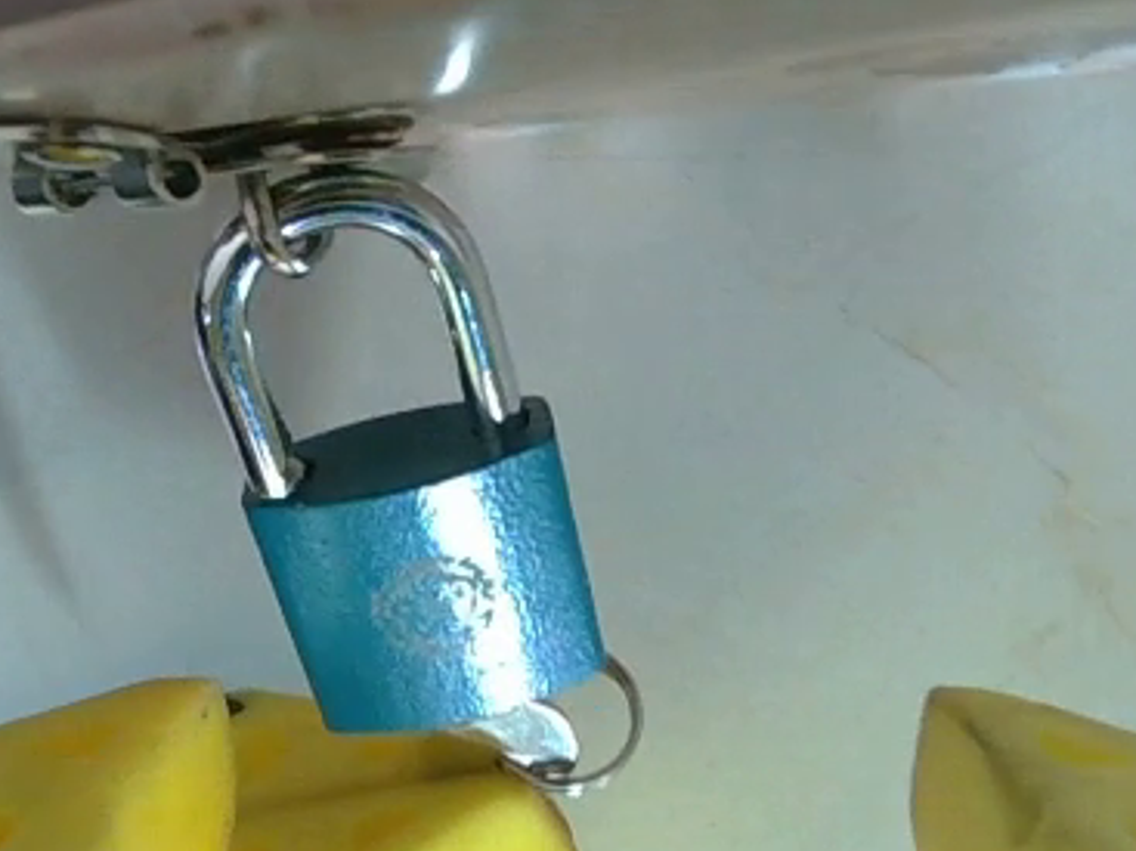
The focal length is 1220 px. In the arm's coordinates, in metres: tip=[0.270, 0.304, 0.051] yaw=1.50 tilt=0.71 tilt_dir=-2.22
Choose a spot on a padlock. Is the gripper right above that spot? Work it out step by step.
Padlock: at (422, 570)
Spot straight below the gripper: (795, 609)
Offset right in the image ≈ -0.012 m
Offset up in the image ≈ 0.013 m
Image right, in the arm's axes = (cos(yaw), sin(yaw)) = (cos(1.50), sin(1.50)) = (0.071, 0.997)
Image up, in the arm's axes = (-sin(yaw), cos(yaw)) = (-0.997, 0.071)
Move = offset right · image right + offset up · image up = -0.012 · (0.071, 0.997) + 0.013 · (-0.997, 0.071) = (-0.014, -0.011) m
Target = tip + move = (0.270, 0.304) + (-0.014, -0.011) = (0.256, 0.293) m
Length of the move = √((-0.014)² + (-0.011)²) = 0.018 m
Lined up (within 0.02 m)? 0.018 < 0.02, so yes
